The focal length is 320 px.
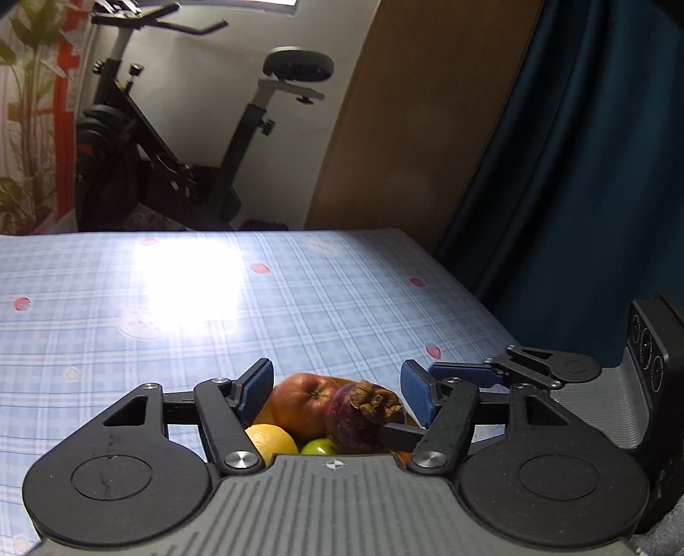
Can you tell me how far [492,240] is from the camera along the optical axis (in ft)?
2.121

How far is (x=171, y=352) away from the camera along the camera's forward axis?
0.270 metres

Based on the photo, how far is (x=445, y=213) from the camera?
724mm

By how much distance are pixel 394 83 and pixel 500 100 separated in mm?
248

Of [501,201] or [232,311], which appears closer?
[232,311]

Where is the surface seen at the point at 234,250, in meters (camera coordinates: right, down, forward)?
(-0.148, -0.052, 0.434)

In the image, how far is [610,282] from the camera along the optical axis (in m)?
0.394

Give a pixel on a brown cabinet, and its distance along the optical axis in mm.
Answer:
(419, 119), 595 mm

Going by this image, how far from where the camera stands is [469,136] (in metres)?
0.610

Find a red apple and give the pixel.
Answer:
(301, 402)

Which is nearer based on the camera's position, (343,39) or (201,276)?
(201,276)

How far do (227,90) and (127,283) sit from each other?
109.3cm

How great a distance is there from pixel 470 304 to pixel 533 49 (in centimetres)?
57.8

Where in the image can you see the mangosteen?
[359, 417]

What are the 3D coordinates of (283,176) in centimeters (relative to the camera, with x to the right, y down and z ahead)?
(-23.2, -46.7, 127.4)

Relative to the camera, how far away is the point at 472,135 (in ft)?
1.994

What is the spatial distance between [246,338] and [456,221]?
0.587 metres

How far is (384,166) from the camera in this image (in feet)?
2.157

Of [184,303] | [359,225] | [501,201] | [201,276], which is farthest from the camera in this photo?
[359,225]

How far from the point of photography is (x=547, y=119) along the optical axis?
48.2 centimetres
